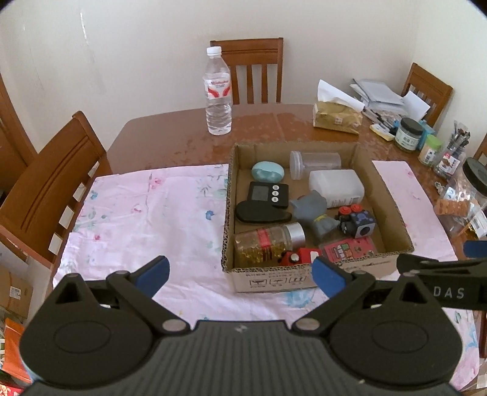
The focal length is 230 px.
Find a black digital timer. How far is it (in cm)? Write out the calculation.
Position in the image: (274, 193)
Endpoints: (249, 190), (288, 197)
Size in pixels = sqrt((288 - 249)^2 + (197 - 190)^2) = 40 px
Real size ≈ 6.8 cm
Depth = focal length * real size / size in pixels = 230 * 6.8 / 40 = 39.1 cm
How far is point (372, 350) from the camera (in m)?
0.043
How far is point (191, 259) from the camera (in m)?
0.330
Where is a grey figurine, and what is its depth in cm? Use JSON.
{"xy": [310, 208], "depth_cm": 31.5}
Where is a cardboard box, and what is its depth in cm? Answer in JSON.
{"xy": [391, 238], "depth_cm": 28.7}
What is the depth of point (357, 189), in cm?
33.7
